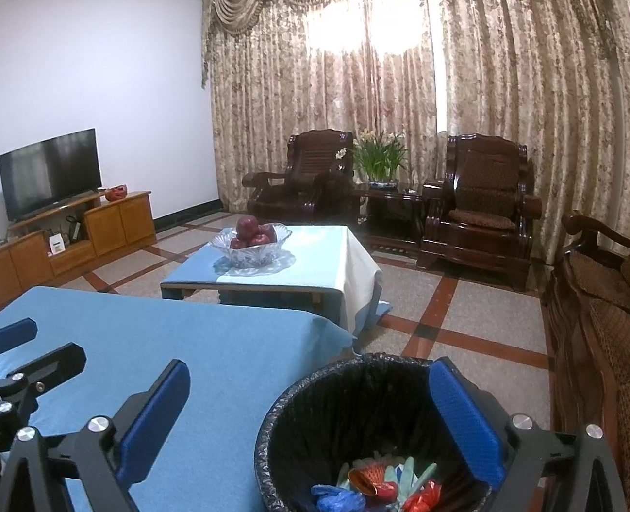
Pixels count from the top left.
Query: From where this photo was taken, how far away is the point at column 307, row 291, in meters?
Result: 0.80
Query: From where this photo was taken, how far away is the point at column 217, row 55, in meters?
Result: 3.39
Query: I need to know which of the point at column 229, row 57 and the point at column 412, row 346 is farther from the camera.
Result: point at column 229, row 57
